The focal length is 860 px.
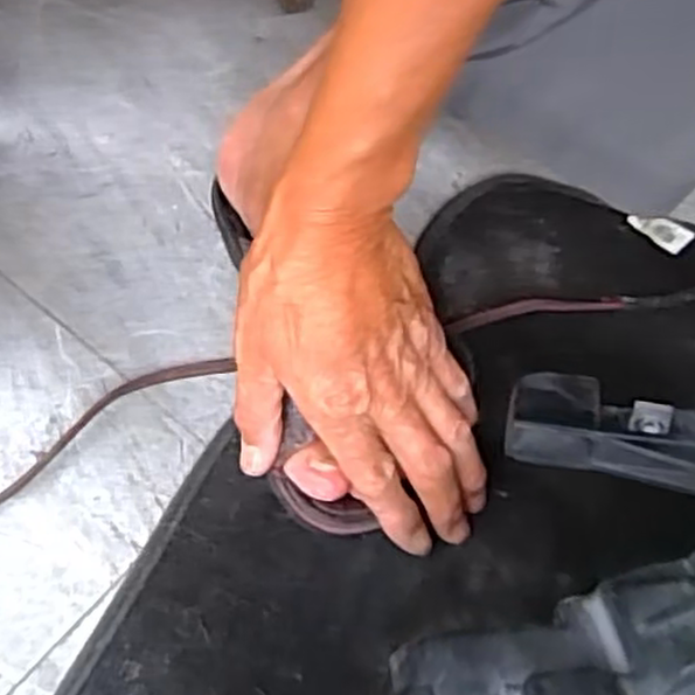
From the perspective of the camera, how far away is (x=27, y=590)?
0.398 meters

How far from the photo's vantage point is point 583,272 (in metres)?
0.538

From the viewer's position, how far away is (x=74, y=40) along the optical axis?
60.4 cm

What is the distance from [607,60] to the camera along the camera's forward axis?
38.4 centimetres

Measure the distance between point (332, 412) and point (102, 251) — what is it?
0.207m

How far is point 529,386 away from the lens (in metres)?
0.341

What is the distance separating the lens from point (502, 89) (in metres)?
0.412

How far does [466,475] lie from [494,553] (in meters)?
0.049

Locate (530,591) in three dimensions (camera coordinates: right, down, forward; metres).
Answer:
(0.084, 0.118, 0.438)

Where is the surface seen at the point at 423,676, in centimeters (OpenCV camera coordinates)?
(2.1, 9.9, 26.8)

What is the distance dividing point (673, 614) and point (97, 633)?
0.795 feet

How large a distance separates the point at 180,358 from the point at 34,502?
0.115m

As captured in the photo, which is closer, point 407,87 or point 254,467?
point 407,87

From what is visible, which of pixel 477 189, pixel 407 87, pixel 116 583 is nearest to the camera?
pixel 407 87

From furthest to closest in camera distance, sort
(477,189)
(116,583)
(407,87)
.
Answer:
(477,189), (116,583), (407,87)

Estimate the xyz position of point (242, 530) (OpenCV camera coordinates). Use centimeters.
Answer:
(-5.4, 9.2, 42.7)

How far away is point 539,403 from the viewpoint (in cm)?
33.1

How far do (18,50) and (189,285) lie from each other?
0.244 metres

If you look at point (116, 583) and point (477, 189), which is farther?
point (477, 189)

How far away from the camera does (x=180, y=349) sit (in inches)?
19.00

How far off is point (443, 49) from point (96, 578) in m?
0.285

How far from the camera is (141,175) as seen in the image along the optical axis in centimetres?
54.4
